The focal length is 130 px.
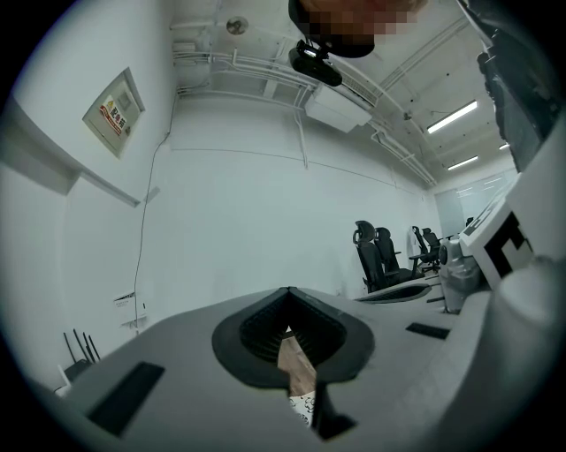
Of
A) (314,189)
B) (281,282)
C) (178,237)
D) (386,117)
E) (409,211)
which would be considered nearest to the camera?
(178,237)

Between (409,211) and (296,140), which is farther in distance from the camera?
(409,211)

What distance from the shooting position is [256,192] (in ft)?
4.17

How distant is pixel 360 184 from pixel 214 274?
7.326ft

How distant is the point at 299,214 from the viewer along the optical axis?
1.40 metres

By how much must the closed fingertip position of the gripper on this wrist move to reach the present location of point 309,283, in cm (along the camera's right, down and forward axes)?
(24.2, 56.7, 121.1)

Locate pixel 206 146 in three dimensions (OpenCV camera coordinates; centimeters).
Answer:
(-81.3, -80.8, 114.8)

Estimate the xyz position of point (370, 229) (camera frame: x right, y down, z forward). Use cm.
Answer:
(62.4, 3.7, 87.7)

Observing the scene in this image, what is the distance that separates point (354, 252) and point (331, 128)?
1.99 m

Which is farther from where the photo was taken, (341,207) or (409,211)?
(409,211)

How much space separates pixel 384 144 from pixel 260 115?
2115mm

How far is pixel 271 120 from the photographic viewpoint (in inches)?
58.05

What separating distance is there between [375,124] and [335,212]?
164.5 cm

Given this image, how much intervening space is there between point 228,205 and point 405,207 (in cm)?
347.2

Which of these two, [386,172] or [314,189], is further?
[386,172]

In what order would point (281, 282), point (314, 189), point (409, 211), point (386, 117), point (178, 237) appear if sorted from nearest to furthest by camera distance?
point (178, 237)
point (281, 282)
point (314, 189)
point (386, 117)
point (409, 211)

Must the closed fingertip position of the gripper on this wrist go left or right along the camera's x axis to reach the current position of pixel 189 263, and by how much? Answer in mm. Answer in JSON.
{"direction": "left", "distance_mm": 812}

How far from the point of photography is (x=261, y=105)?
145.8 centimetres

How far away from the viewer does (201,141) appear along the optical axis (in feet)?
3.71

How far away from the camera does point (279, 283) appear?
1.21 metres

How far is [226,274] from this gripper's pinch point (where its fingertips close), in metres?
1.15

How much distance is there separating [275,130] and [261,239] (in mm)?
1357

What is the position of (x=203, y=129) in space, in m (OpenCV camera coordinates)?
(-0.898, -1.059, 1.152)

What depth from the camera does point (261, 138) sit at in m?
1.38

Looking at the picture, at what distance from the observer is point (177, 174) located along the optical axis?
101.7cm

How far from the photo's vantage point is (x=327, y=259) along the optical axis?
4.740 feet

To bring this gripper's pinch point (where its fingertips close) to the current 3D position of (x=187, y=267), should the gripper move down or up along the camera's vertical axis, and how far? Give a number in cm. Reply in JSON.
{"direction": "down", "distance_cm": 30.3}
